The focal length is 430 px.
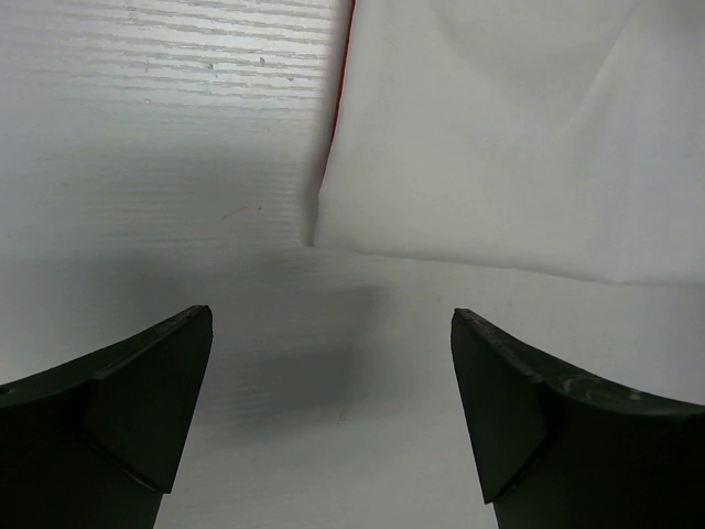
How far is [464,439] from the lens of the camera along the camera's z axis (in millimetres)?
241

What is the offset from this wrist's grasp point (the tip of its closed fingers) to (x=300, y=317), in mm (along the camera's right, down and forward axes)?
(-14, 5, 43)

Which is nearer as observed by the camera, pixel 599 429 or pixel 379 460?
pixel 599 429

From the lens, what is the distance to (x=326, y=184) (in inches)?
6.93

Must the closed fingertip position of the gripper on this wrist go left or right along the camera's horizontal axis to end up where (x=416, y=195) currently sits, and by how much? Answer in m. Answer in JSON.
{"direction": "right", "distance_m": 0.037}

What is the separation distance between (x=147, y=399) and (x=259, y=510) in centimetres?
15.2

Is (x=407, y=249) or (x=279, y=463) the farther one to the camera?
(x=279, y=463)

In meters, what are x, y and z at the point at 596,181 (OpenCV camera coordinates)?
(0.123, -0.042, 0.208)

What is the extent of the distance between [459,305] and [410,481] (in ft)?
0.35

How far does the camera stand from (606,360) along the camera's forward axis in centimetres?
24.9

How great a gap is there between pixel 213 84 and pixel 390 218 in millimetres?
87

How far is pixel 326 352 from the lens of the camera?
20.2 cm

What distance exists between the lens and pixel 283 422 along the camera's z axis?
0.684ft

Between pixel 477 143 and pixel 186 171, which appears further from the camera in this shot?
pixel 477 143

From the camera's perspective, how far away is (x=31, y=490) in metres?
0.07

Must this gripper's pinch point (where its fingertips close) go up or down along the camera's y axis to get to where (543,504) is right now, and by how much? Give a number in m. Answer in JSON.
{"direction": "down", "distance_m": 0.028}

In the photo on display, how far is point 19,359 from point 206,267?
0.08m

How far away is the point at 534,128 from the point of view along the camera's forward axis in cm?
19.1

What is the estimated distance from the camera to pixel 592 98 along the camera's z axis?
0.634 feet

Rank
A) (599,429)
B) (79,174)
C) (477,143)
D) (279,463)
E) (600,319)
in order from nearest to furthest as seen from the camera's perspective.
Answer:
(599,429)
(79,174)
(477,143)
(279,463)
(600,319)

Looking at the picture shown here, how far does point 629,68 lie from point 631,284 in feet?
0.37

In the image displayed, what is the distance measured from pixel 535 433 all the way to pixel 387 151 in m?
0.13

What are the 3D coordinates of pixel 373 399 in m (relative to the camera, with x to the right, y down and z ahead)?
(0.015, 0.066, 0.217)

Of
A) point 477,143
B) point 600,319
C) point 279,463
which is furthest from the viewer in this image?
point 600,319

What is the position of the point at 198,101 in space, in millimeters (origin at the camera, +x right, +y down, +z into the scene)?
(-52, -60, 155)

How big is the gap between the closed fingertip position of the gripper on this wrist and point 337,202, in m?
0.05

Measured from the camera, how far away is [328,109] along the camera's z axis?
167 millimetres
